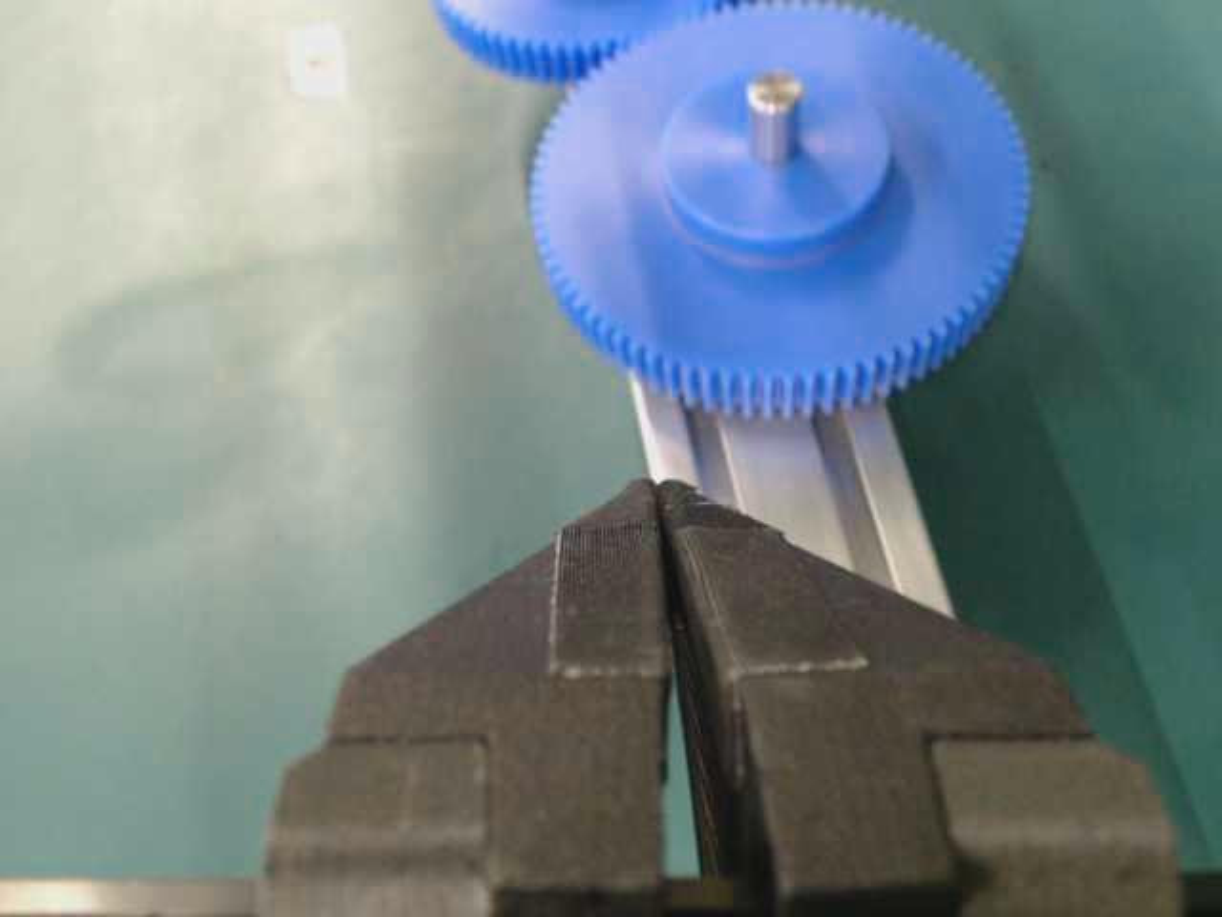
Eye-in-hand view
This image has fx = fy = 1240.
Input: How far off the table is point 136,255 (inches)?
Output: 0.0 inches.
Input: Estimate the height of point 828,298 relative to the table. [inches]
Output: 2.2 inches.
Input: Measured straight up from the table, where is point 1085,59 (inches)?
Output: 0.0 inches.
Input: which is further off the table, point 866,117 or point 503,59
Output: Point 866,117.
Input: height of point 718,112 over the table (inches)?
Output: 2.6 inches.
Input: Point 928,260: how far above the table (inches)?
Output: 2.2 inches.
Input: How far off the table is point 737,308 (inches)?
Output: 2.2 inches.
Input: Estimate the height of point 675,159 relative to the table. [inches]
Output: 2.6 inches.
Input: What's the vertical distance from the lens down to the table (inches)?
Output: 11.3 inches.
